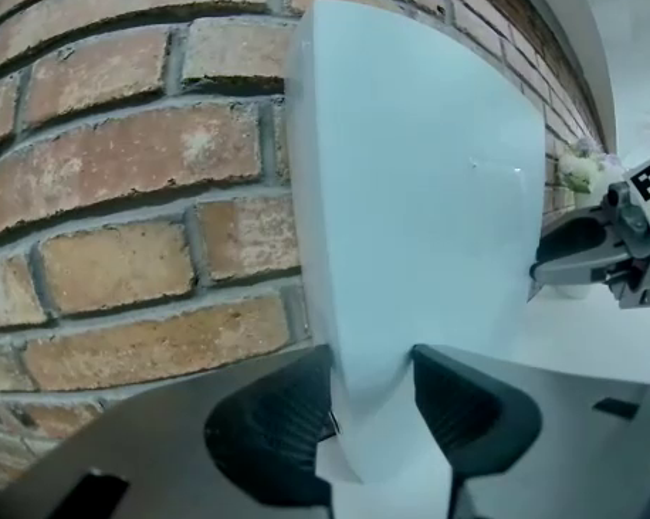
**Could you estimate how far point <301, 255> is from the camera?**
~147 millimetres.

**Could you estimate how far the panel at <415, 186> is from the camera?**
~87 millimetres.

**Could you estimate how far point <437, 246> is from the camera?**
~96 millimetres.

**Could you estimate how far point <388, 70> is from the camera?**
~70 millimetres.

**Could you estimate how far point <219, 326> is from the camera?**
~141 millimetres.

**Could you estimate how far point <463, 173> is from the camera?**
~92 millimetres.

